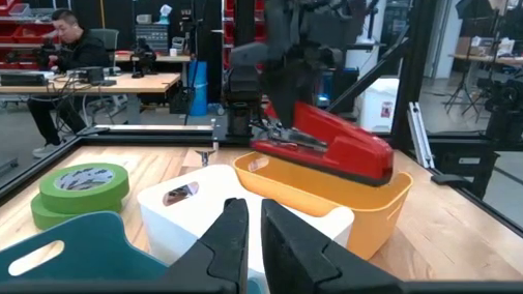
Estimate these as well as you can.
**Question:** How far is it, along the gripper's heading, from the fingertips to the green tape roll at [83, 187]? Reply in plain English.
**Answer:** Measured along the approach axis, the fingertips are short of the green tape roll at [83, 187] by 12.4 in.

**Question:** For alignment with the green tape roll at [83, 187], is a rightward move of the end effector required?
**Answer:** No.

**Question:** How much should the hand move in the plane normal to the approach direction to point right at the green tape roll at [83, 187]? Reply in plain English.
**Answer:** The in-plane displacement from the gripper axis to the green tape roll at [83, 187] amounts to 8.0 in left and 5.4 in down.

